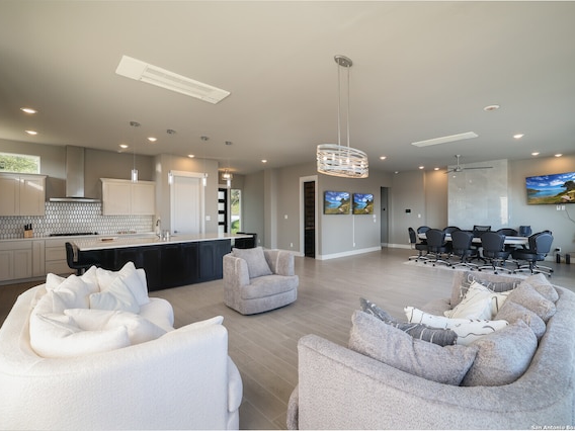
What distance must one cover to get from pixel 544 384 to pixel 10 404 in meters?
2.01

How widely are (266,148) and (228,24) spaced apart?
4.23m

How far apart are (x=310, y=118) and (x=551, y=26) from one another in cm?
282

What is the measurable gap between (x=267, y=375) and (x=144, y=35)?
10.0 feet

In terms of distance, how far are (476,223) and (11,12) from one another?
33.7 ft

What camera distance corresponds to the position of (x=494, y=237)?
6.02 metres

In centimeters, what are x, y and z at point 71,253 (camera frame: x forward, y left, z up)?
(437, 331, -58)

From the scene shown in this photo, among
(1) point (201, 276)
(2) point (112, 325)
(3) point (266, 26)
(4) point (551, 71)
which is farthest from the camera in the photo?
(1) point (201, 276)

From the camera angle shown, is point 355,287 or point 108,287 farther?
point 355,287

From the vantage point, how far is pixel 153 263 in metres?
4.94

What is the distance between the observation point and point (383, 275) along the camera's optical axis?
597cm

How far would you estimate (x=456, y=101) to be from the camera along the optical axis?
3671 millimetres

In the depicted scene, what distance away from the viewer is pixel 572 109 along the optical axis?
396cm

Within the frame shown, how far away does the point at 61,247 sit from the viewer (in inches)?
234

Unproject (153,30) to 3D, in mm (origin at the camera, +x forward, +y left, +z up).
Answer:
(2324, 1102, 1524)

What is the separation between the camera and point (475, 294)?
2202 millimetres

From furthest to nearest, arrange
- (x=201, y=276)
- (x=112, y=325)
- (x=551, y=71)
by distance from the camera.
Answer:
(x=201, y=276) > (x=551, y=71) > (x=112, y=325)

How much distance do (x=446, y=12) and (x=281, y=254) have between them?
10.9 ft

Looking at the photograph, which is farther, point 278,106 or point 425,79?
point 278,106

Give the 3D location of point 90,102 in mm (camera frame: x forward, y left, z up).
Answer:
(3842, 2658, 1529)

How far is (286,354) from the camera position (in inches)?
105

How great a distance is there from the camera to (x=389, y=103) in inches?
148

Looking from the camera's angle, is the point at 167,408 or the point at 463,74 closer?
the point at 167,408
